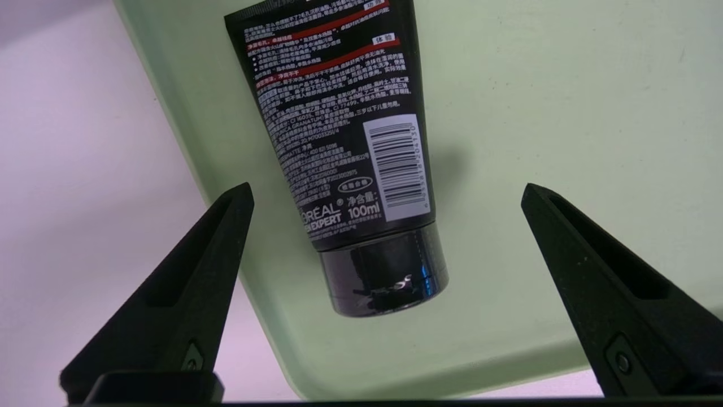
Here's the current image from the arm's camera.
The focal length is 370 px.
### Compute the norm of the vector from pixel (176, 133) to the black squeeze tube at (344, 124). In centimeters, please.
8.8 cm

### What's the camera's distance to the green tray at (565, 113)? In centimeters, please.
15.2 cm

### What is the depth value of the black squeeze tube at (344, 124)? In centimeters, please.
13.0 cm

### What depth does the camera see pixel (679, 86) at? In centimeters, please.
14.6 cm

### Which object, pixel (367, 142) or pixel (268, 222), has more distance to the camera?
Pixel (268, 222)

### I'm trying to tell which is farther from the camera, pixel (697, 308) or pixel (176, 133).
Pixel (176, 133)

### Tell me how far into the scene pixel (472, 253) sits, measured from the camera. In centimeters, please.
17.1 cm

